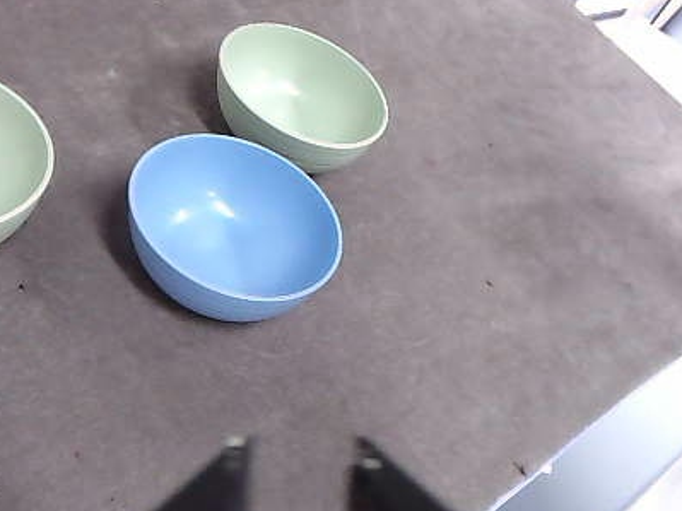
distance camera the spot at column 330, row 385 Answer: 19.5 inches
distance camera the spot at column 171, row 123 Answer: 23.8 inches
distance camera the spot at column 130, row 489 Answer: 15.5 inches
